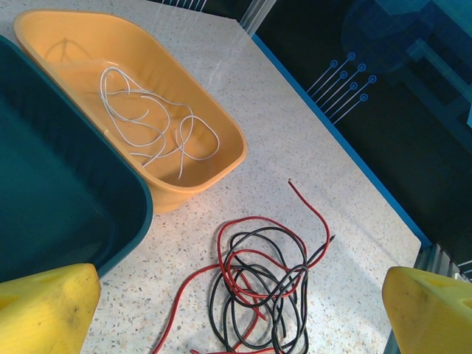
<question>Shift the hand to face the orange plastic tray at <74, 44>: how much over and up or down? Use a full sentence.</question>
<answer>For a straight-on approach to the orange plastic tray at <74, 44>, shift the end effector 19.6 centimeters left and 5.9 centimeters up.</answer>
<question>How far ahead of your fingertips is the orange plastic tray at <74, 44>, counting only the way the gripper faces? Use a full sentence.</question>
<answer>The approach depth from the fingertips to the orange plastic tray at <74, 44> is about 29.6 centimeters.</answer>
<question>gripper to the dark teal plastic tray at <76, 206>: go left or go right? Use a full sentence.</question>
<answer>The side of the gripper that the dark teal plastic tray at <76, 206> is on is the left.</answer>
<question>In the approach direction, what's the distance between the fingertips and the dark teal plastic tray at <76, 206>? Use a full sentence.</question>
<answer>The dark teal plastic tray at <76, 206> lies ahead of the gripper tips, along the gripper axis, by 14.7 centimeters.</answer>
